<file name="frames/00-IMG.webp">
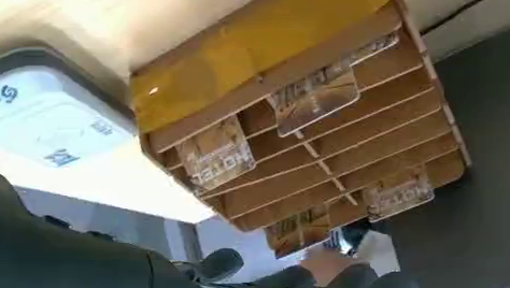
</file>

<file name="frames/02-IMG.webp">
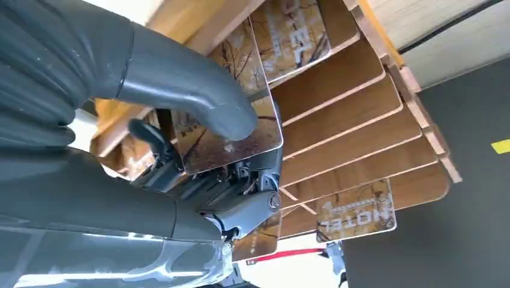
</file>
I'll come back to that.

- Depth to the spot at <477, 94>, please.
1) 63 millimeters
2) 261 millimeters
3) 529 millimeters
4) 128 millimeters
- 2
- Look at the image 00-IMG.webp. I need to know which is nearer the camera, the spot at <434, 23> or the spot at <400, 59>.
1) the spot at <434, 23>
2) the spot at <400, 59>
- 2
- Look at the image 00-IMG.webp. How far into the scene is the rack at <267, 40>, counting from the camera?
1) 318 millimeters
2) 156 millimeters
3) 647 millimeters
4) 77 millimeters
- 1
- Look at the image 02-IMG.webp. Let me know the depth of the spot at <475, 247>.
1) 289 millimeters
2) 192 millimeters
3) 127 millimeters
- 2
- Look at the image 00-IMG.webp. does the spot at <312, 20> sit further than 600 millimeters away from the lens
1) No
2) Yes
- 1
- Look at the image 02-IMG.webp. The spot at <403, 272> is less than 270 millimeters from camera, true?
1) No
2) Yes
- 2
